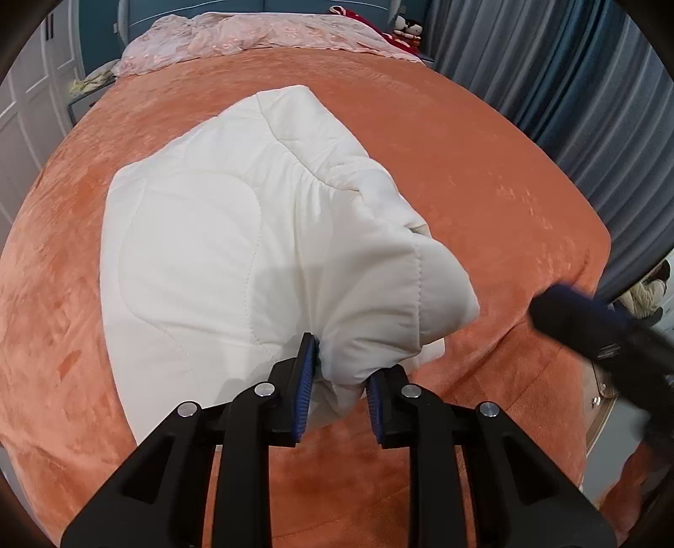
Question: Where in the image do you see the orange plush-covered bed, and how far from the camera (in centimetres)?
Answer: (484, 177), 44.3cm

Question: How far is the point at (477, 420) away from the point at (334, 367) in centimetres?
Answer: 5.5cm

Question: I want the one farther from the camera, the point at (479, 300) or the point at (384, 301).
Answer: the point at (479, 300)

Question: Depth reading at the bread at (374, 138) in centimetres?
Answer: I can't find the bread in this picture.

